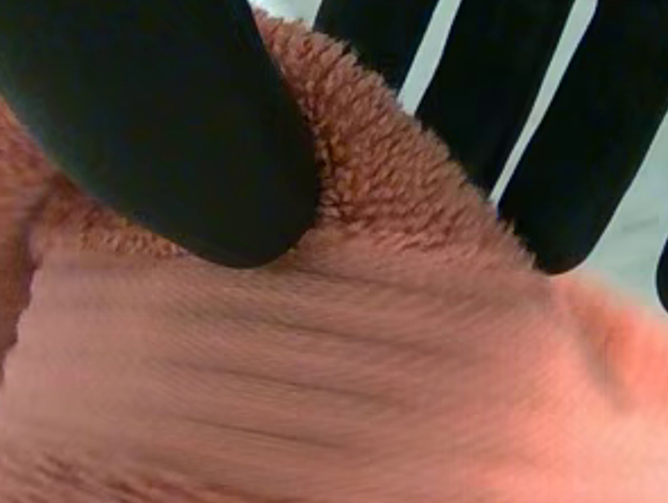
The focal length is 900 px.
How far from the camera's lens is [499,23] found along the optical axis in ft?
0.443

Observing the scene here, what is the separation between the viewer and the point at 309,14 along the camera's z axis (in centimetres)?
74.8

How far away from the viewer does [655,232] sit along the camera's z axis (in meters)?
0.563

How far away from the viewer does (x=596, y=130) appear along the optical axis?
130 millimetres
